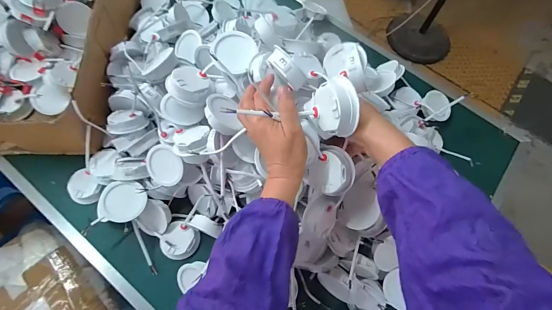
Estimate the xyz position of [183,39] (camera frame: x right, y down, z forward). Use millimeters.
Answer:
(-182, -227, 575)

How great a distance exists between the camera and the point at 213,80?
1.712 ft

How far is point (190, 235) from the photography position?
539 mm

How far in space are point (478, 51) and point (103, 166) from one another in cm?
209.5

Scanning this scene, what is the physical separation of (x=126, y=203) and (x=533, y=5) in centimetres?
253.2

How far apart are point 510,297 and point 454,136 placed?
609 mm

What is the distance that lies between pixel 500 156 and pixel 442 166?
523 millimetres

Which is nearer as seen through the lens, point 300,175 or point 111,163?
point 300,175

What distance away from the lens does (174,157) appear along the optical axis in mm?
490

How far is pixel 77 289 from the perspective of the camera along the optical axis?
695 millimetres

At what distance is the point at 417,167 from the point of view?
0.283m

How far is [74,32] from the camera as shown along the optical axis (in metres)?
0.641

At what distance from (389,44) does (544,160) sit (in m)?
1.141

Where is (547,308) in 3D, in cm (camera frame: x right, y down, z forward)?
(18.6, 10.5, 19.9)

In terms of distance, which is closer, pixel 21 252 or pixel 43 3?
pixel 43 3

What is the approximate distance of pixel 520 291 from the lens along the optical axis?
0.206 m

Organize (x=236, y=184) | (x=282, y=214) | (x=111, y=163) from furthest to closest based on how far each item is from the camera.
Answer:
(x=111, y=163)
(x=236, y=184)
(x=282, y=214)

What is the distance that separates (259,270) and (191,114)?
11.99 inches

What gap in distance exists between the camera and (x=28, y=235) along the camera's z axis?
742 millimetres

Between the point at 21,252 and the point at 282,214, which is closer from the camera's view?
the point at 282,214

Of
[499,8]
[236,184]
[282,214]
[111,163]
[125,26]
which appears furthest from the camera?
[499,8]

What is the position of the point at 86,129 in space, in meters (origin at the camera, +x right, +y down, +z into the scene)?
(-0.346, -0.046, 0.532)

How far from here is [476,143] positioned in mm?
700
